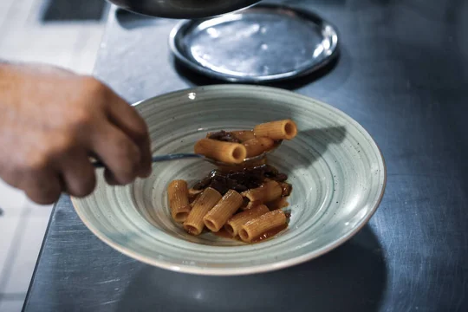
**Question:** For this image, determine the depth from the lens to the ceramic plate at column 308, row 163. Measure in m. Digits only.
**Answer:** 0.85

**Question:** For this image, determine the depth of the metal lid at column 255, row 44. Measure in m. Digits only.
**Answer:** 1.06

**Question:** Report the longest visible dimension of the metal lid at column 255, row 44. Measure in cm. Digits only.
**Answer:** 19

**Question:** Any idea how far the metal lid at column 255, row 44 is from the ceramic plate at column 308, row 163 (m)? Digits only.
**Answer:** 0.26

